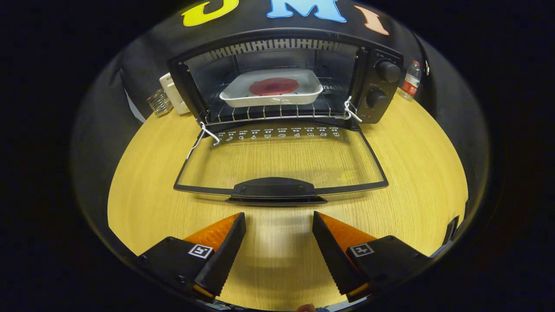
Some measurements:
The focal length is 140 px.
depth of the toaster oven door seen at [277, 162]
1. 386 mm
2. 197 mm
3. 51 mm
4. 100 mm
2.
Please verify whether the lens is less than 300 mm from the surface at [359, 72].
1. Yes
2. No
1.
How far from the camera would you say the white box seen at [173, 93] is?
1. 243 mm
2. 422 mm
1.
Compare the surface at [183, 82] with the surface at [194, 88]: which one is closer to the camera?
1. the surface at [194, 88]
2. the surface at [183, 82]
2.
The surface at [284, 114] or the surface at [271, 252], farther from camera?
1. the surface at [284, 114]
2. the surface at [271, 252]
1.
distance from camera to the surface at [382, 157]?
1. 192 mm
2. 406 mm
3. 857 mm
1.
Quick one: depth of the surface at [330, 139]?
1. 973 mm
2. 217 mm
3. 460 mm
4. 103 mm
2.
